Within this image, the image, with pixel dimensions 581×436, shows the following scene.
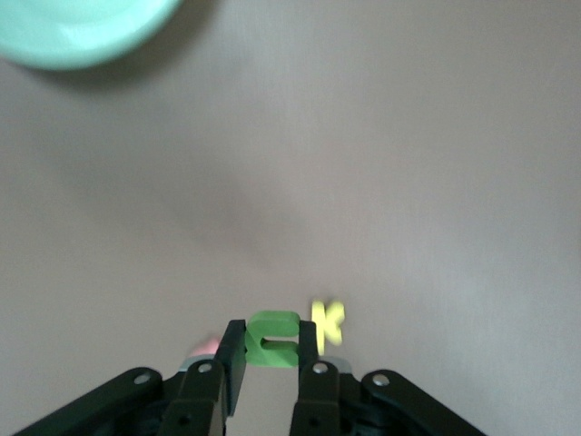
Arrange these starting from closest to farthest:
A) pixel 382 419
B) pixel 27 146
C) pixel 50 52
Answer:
pixel 382 419 < pixel 50 52 < pixel 27 146

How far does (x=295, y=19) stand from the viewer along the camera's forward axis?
230 millimetres

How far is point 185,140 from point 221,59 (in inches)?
2.35

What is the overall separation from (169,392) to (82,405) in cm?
2.4

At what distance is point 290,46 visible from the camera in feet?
0.761

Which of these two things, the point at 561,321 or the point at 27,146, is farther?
the point at 27,146

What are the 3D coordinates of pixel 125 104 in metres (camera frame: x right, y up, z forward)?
(-0.118, 0.082, 0.246)

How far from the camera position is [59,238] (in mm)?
261

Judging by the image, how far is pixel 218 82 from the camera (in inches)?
9.39

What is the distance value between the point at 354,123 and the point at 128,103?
0.158 metres

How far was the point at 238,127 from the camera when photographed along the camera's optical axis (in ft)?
0.789

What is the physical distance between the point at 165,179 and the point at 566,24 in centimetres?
27.6

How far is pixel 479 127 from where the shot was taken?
0.226 m

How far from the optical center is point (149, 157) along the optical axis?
0.814 ft

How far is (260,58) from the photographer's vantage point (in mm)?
234

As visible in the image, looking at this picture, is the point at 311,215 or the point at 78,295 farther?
the point at 78,295

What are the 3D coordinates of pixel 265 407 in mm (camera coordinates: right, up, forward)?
(-21, -137, 258)
